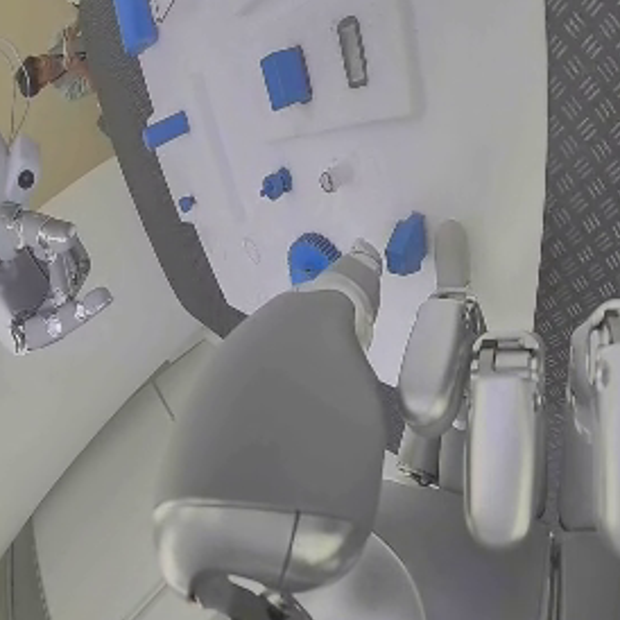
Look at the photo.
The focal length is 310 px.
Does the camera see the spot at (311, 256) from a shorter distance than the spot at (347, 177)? nope
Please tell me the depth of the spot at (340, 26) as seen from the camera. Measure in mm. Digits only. 110
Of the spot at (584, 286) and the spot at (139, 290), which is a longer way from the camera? spot at (139, 290)
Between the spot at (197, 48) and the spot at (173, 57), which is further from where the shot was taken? spot at (173, 57)
